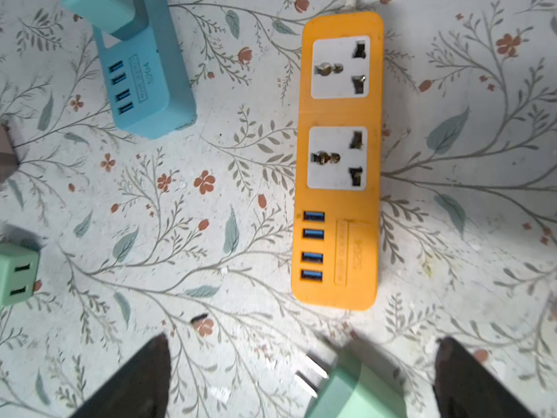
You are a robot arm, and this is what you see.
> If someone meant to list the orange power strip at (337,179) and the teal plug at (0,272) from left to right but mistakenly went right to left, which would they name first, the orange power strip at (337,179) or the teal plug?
the orange power strip
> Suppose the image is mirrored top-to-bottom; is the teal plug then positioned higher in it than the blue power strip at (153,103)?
yes
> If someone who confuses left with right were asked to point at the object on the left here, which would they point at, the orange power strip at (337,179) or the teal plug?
the orange power strip
